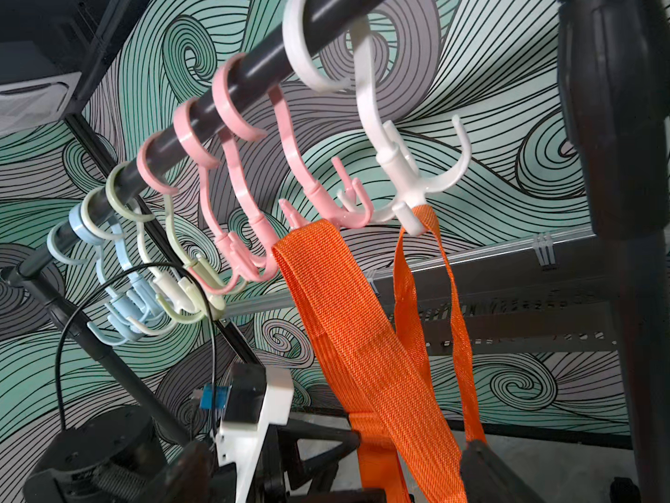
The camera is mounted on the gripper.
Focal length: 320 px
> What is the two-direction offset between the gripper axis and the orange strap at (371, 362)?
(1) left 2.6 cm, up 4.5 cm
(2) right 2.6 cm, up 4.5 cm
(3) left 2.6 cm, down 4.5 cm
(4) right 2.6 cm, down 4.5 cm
4
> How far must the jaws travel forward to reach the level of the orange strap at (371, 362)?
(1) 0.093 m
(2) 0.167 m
1
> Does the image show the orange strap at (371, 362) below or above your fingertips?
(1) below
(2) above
2
